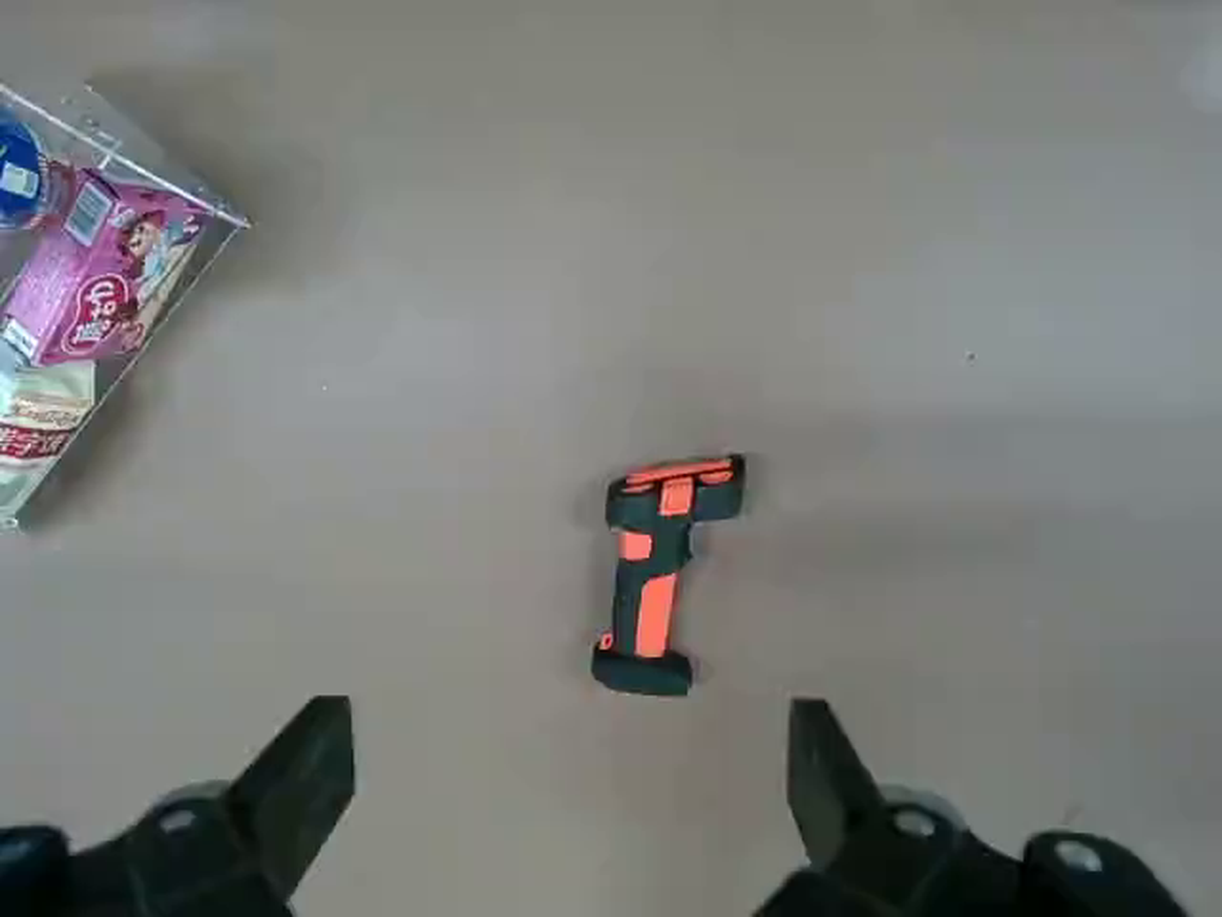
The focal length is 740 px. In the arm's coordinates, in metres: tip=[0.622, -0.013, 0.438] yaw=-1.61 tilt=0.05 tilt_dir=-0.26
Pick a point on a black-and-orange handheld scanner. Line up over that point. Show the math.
Black-and-orange handheld scanner: at (655, 505)
Where the gripper would land: (607, 493)
Error right in the image ≈ 0.036 m
Error up in the image ≈ -0.008 m
Image right, in the arm's axes = (cos(yaw), sin(yaw)) = (cos(-1.61), sin(-1.61)) = (-0.039, -0.999)
Image up, in the arm's axes = (-sin(yaw), cos(yaw)) = (0.999, -0.039)
Move = error right × image right + error up × image up = 0.036 × (-0.039, -0.999) + (-0.008) × (0.999, -0.039) = (-0.009, -0.036) m
New position = tip + move = (0.622, -0.013) + (-0.009, -0.036) = (0.613, -0.049) m
Length of the move = √((-0.009)² + (-0.036)²) = 0.037 m
Lined up before moving (within 0.02 m)? 0.037 ≥ 0.02, so no
